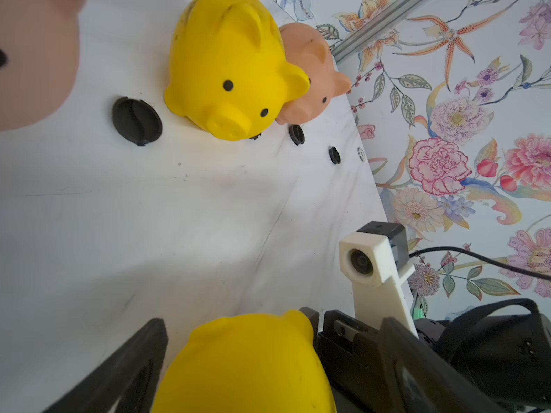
1. Check which is nearer my gripper tips — the yellow piggy bank at x=234, y=81 or the peach-pink piggy bank at x=305, y=45. Answer in a sentence.
Between the yellow piggy bank at x=234, y=81 and the peach-pink piggy bank at x=305, y=45, the closer to the fingers is the yellow piggy bank.
